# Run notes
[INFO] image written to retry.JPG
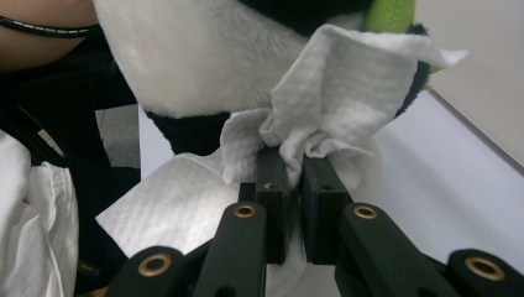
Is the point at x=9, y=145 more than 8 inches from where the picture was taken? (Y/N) Y.
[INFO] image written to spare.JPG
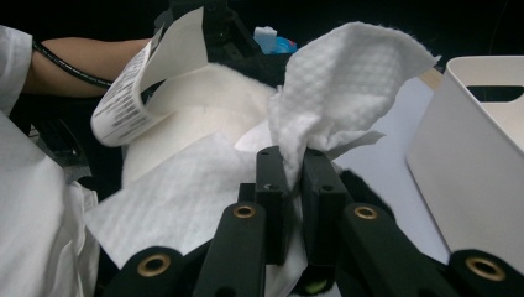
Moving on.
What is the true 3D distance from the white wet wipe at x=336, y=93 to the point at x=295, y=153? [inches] They're about 1.2 inches apart.
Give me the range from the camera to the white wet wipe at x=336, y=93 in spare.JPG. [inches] Close to 4.3 inches.
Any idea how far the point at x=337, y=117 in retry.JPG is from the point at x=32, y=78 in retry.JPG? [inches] It comes to 18.3 inches.
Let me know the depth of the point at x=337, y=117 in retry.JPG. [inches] It's roughly 4.2 inches from the lens.
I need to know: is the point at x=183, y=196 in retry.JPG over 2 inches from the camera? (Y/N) Y.
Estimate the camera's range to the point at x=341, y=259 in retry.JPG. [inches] Somewhere near 2.9 inches.
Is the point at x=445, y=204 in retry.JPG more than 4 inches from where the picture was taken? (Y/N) Y.
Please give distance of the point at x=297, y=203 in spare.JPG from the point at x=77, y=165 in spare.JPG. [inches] Estimated: 59.1 inches.
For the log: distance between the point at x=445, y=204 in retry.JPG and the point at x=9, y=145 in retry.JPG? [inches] They're about 17.8 inches apart.
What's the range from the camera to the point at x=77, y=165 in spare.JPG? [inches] I'd say 50.9 inches.
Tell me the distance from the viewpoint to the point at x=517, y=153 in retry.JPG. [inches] The depth is 8.3 inches.
